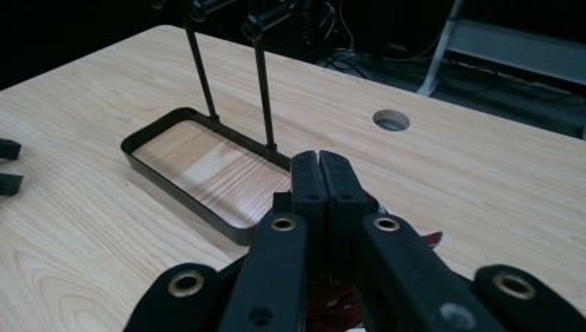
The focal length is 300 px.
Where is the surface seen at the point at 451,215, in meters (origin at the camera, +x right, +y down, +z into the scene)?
(0.159, 0.050, 0.300)

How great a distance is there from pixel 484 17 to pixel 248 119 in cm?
151.8

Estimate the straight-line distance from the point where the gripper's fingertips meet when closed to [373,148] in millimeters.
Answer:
276

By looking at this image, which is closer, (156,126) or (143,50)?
(156,126)

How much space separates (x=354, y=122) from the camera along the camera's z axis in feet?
1.34

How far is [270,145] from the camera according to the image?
1.069ft

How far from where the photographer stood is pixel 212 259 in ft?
0.88

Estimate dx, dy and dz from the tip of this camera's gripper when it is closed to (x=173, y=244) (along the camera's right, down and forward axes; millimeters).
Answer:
(-120, 67, 167)

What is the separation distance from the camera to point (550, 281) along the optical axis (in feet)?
0.83

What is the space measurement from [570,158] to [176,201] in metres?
0.46

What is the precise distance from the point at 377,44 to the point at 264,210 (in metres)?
1.49

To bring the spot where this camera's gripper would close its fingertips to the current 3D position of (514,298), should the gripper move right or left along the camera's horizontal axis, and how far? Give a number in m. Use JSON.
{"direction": "right", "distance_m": 0.031}

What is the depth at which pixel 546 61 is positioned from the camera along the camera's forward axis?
1255 millimetres

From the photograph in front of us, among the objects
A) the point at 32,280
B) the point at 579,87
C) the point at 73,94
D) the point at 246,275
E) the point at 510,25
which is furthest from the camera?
the point at 579,87

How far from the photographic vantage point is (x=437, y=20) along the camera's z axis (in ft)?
5.54

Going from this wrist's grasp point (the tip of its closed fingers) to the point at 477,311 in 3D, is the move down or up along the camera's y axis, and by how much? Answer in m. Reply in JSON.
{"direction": "down", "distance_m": 0.017}

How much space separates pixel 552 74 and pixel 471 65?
55.9 cm

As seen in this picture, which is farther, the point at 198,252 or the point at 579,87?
the point at 579,87

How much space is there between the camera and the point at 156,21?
1.33 meters

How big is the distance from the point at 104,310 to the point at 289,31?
1.59 m

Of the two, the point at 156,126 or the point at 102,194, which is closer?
the point at 102,194

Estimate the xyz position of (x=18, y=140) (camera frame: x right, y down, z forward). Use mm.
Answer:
(-356, -33, 388)

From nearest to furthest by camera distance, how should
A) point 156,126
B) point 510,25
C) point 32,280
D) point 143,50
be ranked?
1. point 32,280
2. point 156,126
3. point 143,50
4. point 510,25

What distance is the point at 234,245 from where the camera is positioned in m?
0.28

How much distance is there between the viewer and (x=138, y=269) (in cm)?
26.3

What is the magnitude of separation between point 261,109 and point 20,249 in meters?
0.30

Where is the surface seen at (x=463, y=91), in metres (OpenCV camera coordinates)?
(0.944, -0.406, 1.648)
